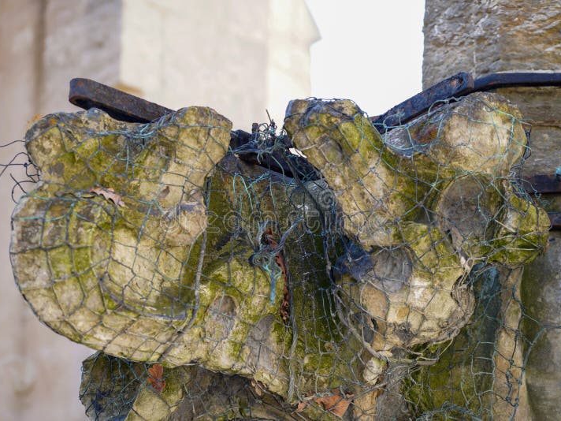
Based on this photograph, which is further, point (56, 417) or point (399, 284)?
point (56, 417)

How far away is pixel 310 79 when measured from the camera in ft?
16.8

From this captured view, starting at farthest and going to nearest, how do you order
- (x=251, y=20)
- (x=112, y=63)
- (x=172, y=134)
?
(x=251, y=20) → (x=112, y=63) → (x=172, y=134)

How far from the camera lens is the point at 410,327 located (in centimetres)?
149

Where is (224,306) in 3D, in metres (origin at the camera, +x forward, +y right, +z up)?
(1.47, -0.11, -0.18)

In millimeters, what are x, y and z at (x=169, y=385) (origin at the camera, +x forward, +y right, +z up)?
(1587, -230, -365)

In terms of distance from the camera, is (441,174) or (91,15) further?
(91,15)

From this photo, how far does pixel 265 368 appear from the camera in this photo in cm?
155

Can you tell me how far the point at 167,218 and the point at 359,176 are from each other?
1.23 ft

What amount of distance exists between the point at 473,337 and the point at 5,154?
322 cm

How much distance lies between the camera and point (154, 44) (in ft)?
12.8

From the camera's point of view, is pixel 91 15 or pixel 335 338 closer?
pixel 335 338

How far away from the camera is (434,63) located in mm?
2304

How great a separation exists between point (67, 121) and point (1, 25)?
3386 millimetres

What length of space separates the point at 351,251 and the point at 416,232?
16 centimetres

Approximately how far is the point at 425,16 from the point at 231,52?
231 centimetres

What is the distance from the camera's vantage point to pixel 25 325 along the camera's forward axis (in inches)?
159

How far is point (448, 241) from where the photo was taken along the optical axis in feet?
4.87

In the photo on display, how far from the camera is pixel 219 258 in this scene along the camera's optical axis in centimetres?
151

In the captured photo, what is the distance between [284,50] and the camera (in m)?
4.93

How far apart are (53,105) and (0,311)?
114cm

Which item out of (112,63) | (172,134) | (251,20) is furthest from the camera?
(251,20)

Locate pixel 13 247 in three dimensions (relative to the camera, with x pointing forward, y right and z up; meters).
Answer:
(1.23, -0.43, -0.06)
